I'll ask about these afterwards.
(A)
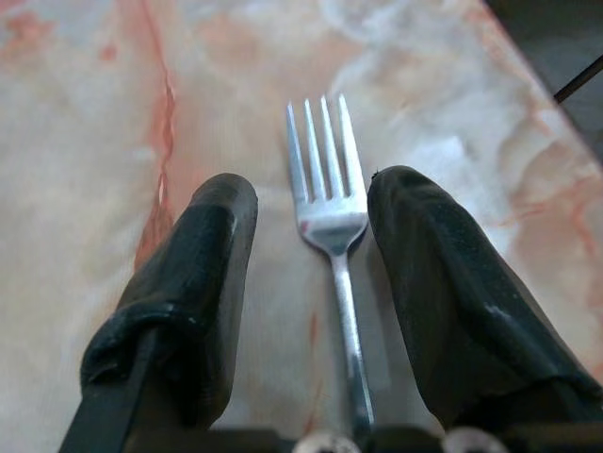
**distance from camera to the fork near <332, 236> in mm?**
110 mm

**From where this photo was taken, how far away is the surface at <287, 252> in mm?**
114 mm

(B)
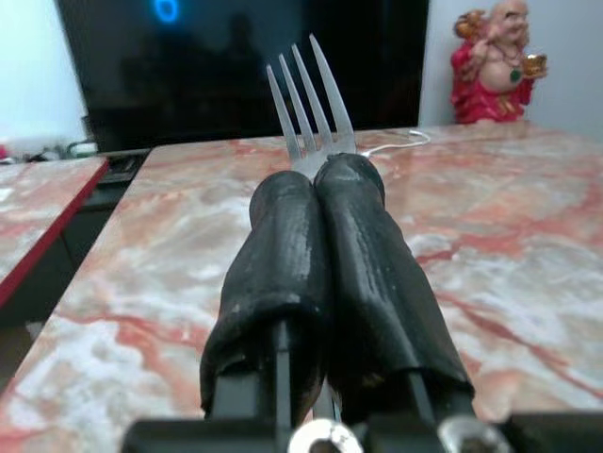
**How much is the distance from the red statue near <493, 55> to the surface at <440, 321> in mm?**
1527 mm

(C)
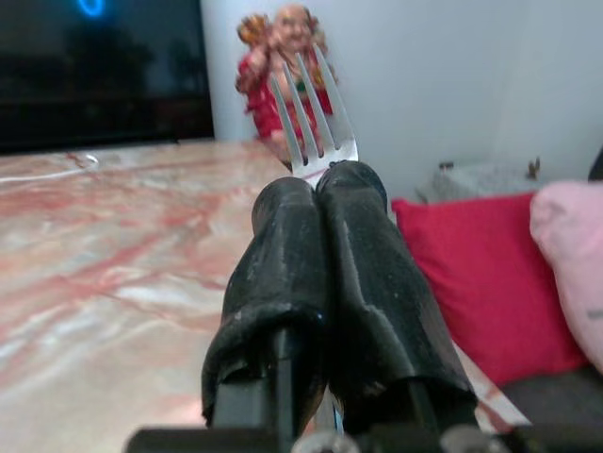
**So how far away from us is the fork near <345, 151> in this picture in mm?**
122 mm

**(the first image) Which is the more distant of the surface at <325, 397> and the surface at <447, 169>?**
The surface at <447, 169>

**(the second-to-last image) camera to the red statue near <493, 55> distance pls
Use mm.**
1320 mm

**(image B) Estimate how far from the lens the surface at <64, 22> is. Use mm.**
1106 mm

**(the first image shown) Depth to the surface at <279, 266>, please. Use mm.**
111 mm

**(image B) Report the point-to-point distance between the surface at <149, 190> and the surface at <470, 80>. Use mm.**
1228 mm

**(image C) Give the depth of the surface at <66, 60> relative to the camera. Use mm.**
897 mm

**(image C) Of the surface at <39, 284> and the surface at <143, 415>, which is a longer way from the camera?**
The surface at <39, 284>

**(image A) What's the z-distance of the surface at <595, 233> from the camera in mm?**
108 mm

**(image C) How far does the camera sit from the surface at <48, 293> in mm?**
358 mm

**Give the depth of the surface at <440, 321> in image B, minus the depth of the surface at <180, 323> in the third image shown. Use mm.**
-245 mm

